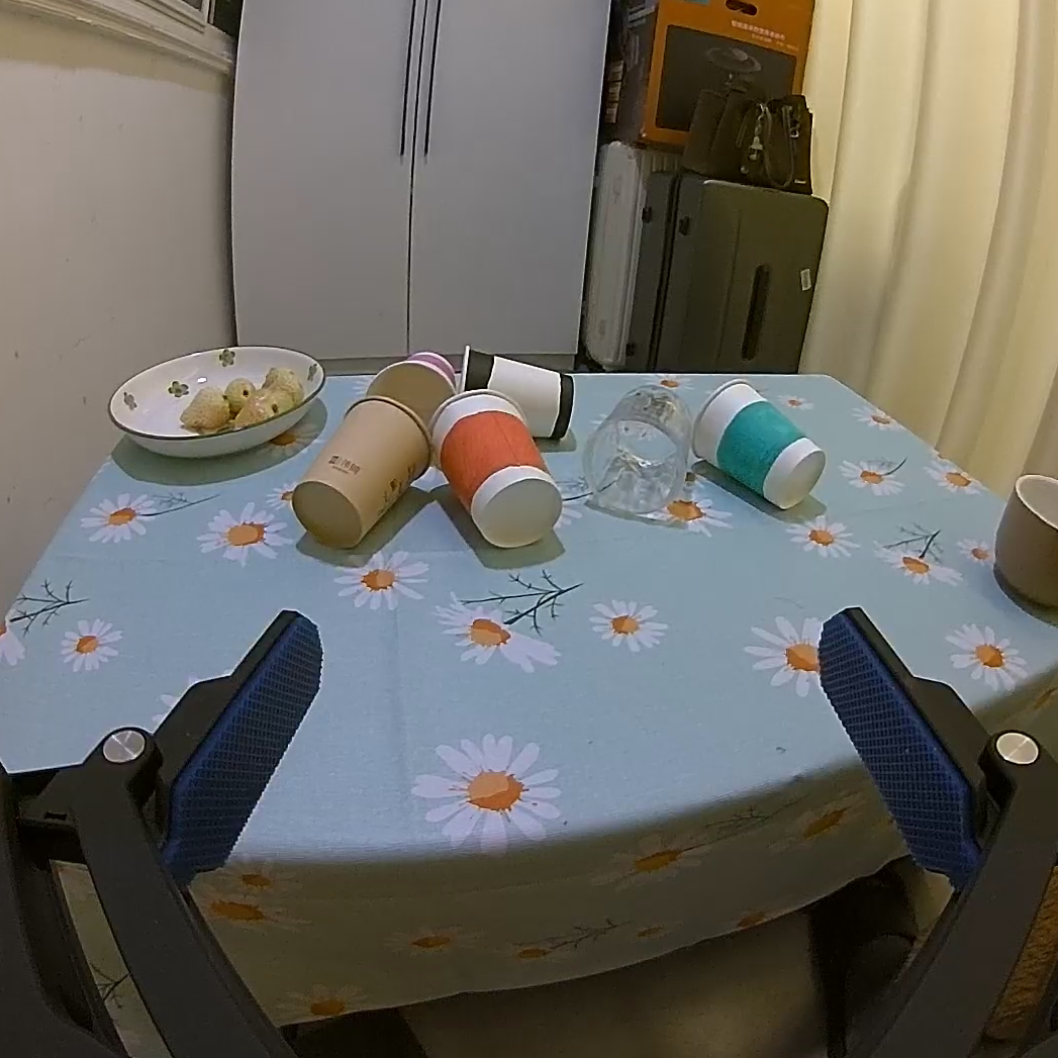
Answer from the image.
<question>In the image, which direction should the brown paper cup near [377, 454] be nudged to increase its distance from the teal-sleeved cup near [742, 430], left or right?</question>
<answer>left</answer>
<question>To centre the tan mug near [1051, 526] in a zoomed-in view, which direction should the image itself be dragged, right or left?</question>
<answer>left</answer>
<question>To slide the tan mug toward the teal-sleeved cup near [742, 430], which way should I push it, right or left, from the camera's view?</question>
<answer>left</answer>
